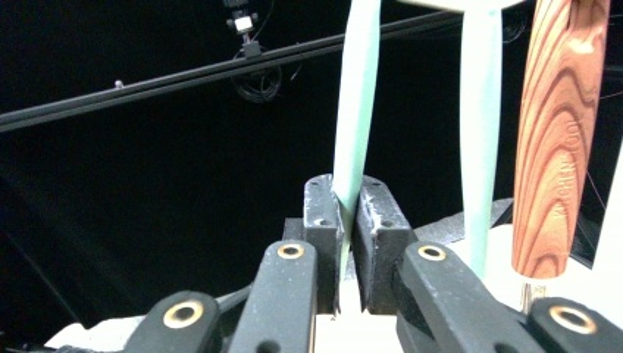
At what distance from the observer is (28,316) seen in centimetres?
108.6

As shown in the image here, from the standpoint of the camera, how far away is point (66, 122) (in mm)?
849

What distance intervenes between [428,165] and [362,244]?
1.217m

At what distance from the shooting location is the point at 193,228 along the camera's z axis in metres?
1.079

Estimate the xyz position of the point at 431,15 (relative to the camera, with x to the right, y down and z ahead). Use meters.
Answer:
(0.362, -0.485, 0.947)

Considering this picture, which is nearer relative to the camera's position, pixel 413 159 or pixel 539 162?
pixel 539 162

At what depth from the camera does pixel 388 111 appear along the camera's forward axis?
42.81 inches

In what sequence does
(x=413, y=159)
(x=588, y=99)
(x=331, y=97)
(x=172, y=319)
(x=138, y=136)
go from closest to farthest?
(x=172, y=319) → (x=588, y=99) → (x=138, y=136) → (x=331, y=97) → (x=413, y=159)

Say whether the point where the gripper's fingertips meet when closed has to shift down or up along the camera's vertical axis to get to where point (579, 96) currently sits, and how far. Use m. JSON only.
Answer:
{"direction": "up", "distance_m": 0.034}

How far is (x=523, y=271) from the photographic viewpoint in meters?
0.133

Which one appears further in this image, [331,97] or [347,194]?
[331,97]

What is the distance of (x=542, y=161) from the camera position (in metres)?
0.112

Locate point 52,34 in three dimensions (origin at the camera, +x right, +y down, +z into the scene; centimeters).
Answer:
(-62.7, -34.7, 76.9)

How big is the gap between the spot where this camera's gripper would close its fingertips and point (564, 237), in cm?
9.2

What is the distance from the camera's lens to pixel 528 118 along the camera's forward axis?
0.367ft

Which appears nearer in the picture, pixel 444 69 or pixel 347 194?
pixel 347 194

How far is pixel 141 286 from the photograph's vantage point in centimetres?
112.5

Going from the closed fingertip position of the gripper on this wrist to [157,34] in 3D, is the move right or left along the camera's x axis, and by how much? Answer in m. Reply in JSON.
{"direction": "left", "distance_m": 0.404}

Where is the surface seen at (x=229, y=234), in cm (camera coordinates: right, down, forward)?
(-28.2, 20.0, 112.1)

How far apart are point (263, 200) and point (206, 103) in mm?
372

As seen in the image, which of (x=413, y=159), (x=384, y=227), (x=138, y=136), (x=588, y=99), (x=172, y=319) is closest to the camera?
(x=172, y=319)

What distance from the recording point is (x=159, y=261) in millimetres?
1098

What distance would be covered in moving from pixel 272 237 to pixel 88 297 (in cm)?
66.8

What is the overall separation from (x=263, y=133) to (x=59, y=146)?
56.4cm

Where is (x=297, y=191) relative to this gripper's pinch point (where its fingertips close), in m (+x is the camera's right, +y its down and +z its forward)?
(-0.054, 0.042, 1.008)

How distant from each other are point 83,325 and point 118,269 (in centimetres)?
27.5

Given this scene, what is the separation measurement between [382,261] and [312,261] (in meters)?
0.020
